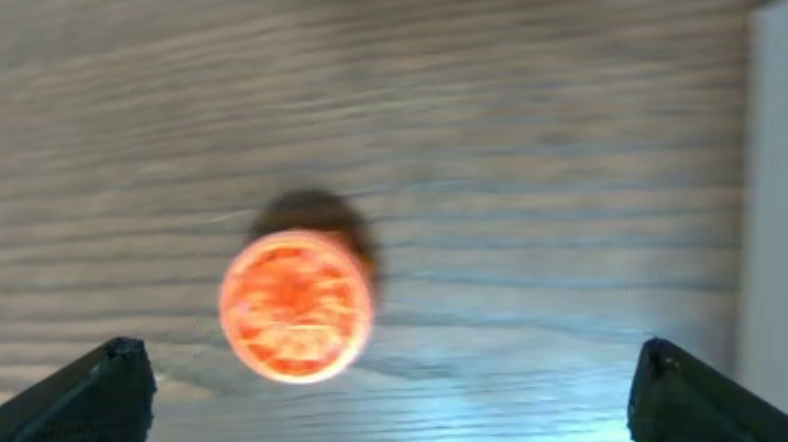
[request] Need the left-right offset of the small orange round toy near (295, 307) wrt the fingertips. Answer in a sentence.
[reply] To line the gripper up with the small orange round toy near (295, 307), it needs to move 2.7 centimetres to the left.
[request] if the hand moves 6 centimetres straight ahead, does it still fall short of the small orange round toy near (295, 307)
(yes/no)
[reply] yes
